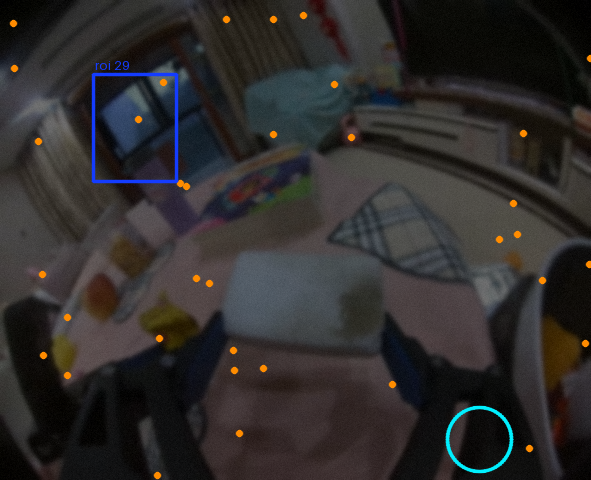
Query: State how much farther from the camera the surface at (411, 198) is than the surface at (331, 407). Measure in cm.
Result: 12.3
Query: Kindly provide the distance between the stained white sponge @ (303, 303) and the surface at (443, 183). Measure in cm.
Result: 122.7
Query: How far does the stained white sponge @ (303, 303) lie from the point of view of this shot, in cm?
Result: 10.1
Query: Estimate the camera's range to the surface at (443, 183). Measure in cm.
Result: 98.8
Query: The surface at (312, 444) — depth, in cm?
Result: 11.1
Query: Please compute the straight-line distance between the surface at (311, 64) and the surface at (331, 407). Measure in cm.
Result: 289.3
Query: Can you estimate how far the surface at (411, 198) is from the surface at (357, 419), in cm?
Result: 24.3
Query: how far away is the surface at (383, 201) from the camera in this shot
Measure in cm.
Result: 25.8
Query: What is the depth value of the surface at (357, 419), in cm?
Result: 11.5
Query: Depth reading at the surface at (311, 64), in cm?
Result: 193.0
